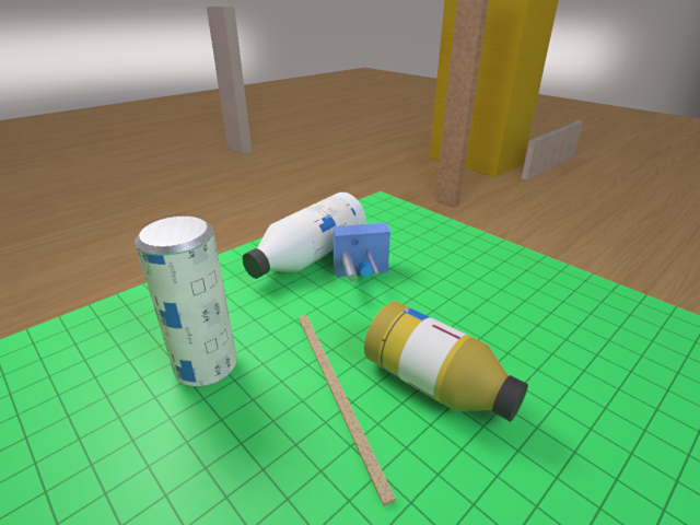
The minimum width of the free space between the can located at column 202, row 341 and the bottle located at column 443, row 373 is 110 mm.
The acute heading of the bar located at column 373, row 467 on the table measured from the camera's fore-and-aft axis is 21 deg.
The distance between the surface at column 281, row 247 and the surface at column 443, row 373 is 228 mm.
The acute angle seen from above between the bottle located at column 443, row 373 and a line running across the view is 40 deg.
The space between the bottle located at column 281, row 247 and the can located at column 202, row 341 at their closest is 85 mm.
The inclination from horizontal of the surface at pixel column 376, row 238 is 89 deg.
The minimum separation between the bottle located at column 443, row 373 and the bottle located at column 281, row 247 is 139 mm.
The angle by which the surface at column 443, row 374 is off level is 60 deg.
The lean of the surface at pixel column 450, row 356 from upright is 60 deg.
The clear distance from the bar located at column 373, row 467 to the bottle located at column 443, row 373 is 29 mm.
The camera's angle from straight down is 58 deg.
